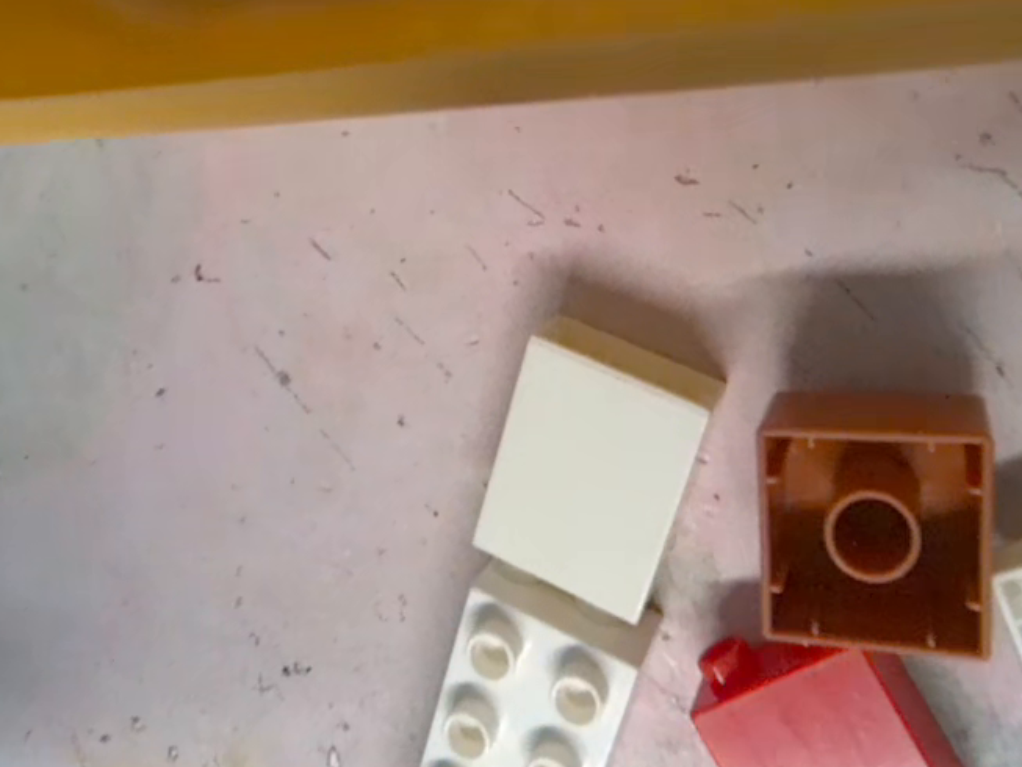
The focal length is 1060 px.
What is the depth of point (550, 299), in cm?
19.3
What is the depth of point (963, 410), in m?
0.16
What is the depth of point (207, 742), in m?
0.24
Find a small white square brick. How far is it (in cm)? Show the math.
Position in the image: (606, 417)
Opposite edges: (549, 581), (632, 345)
Apparent span = √((632 − 549)² + (581 − 345)²) = 250 px
True span ≈ 4.2 cm
Distance = focal length × true span / apparent span = 1060 × 4.2 / 250 = 17.8 cm
